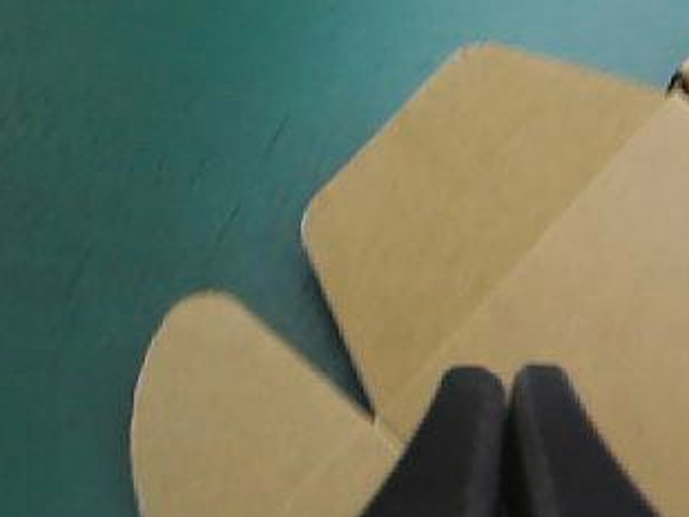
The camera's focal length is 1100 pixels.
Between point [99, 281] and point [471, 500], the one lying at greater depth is point [99, 281].
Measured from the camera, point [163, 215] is 531 millimetres away.
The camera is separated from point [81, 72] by 567 millimetres.
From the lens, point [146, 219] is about 530 millimetres away.
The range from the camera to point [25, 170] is 544 millimetres.
